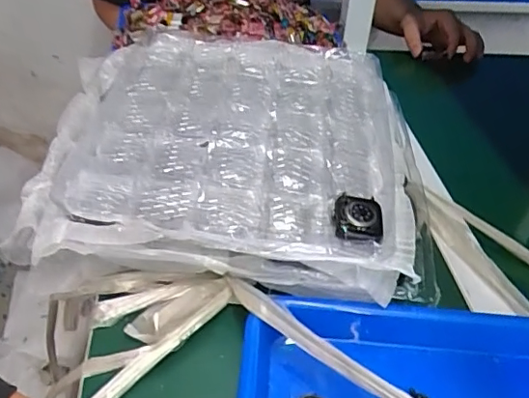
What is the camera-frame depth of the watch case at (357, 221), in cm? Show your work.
Opposite edges: (332, 218), (382, 218)
Actual size across the line of sight ~ 3.9 cm
Size in the image = 382 - 332 = 50 px
Focal length ~ 540 px
Depth = focal length * actual size / size in the image = 540 * 3.9 / 50 = 42.1 cm
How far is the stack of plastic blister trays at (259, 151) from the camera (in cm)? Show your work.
Opposite edges: (29, 212), (434, 270)
Actual size across the line of sight ~ 39.9 cm
Size in the image = sqrt((434 - 29)**2 + (270 - 212)**2) = 409 px
Depth = focal length * actual size / size in the image = 540 * 39.9 / 409 = 52.7 cm
